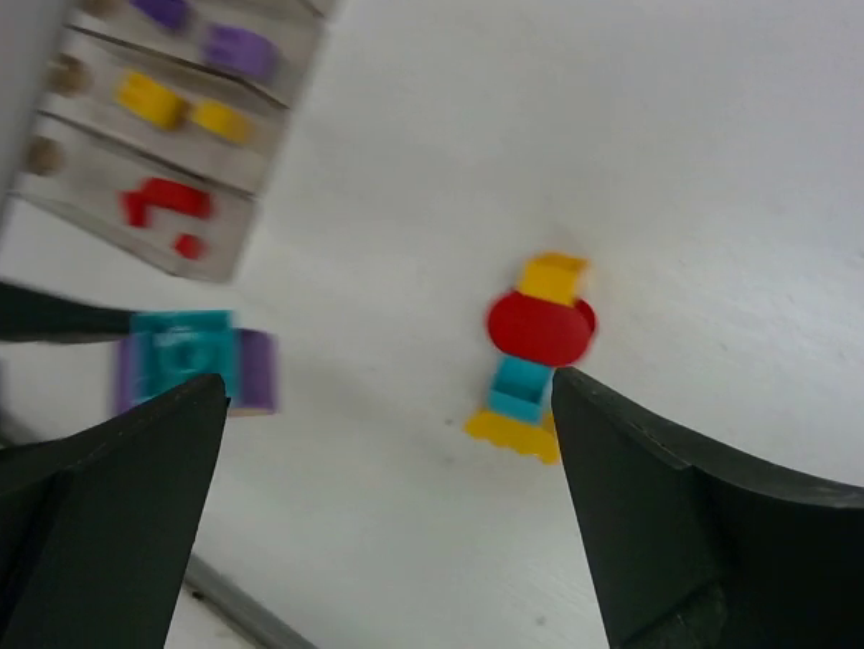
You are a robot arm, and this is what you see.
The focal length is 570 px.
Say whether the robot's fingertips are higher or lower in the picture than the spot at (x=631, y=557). The robot's fingertips are higher in the picture.
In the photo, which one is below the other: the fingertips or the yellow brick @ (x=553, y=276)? The fingertips appear below the yellow brick @ (x=553, y=276) in the photo.
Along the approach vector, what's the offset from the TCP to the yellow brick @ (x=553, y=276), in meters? 0.139 meters ahead.
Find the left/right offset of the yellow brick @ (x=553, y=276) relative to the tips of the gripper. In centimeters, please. Looks like 8.9 centimeters right.
